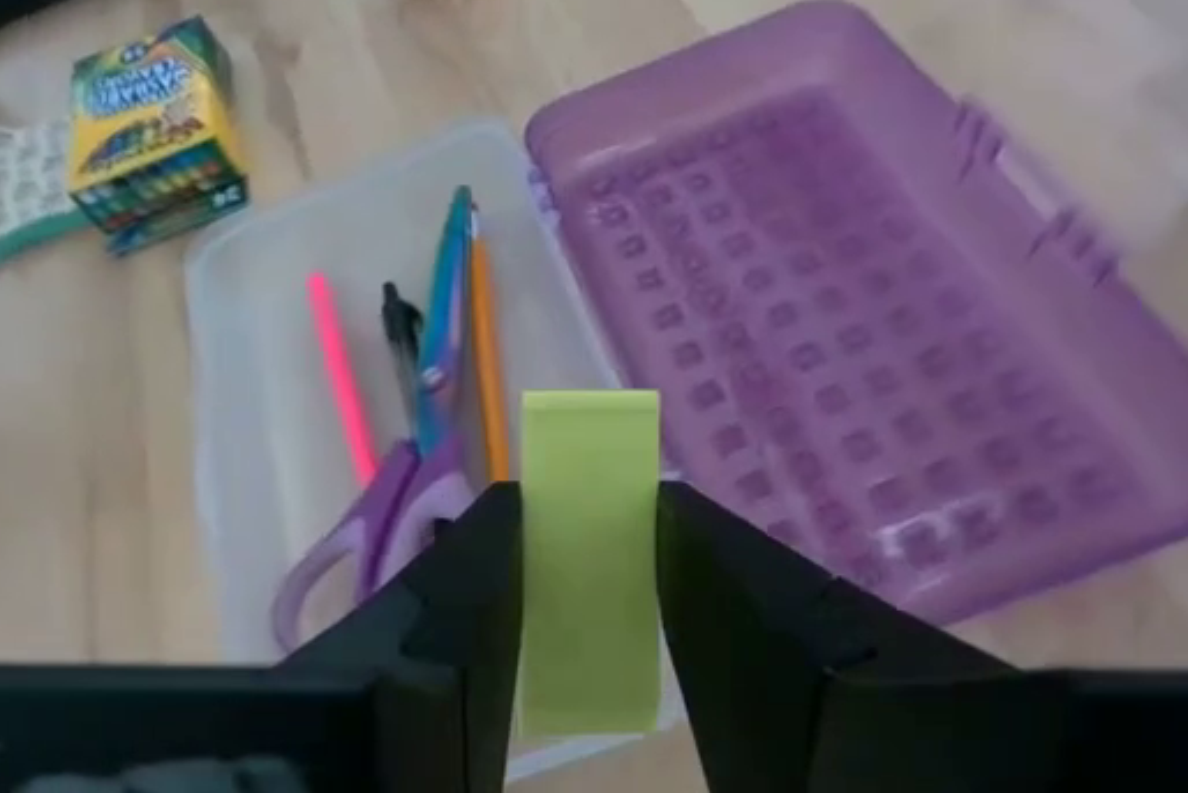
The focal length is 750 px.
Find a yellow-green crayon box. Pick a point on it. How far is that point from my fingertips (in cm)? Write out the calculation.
Where the fingertips would meet: at (584, 510), depth ≈ 10.9 cm
Yellow-green crayon box: at (149, 132), depth ≈ 34.2 cm
Ahead = object depth − fingertip depth = 34.2 − 10.9 = 23.3 cm
Right of the fingertips ≈ -17.7 cm
Down from the fingertips ≈ -13.3 cm
Total distance = √(ahead² + right² + down²) = √(23.3² + (-17.7)² + (-13.3)²) = 32.1 cm
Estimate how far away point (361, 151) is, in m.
0.343
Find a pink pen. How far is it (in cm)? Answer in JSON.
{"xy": [338, 368], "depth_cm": 28.0}
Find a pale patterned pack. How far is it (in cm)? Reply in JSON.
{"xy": [12, 183], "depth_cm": 37.1}
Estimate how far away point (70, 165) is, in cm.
34.1
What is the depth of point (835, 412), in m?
0.236
